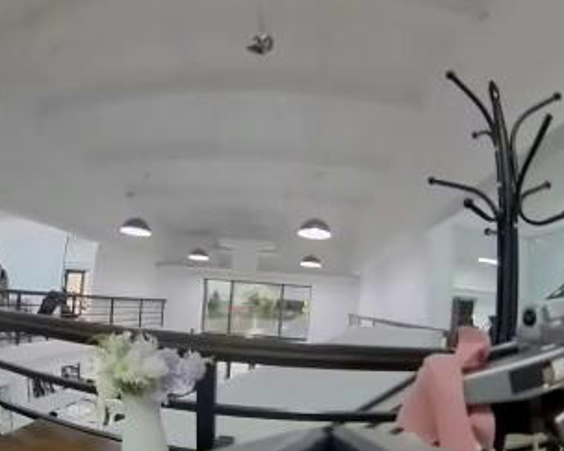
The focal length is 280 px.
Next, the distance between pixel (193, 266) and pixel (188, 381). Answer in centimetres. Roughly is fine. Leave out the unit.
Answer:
661
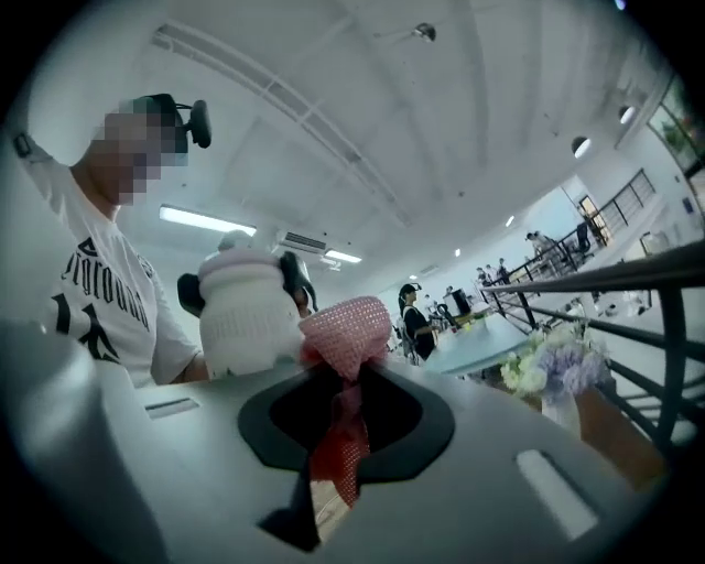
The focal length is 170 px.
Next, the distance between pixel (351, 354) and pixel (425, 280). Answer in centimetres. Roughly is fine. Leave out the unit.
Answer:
463
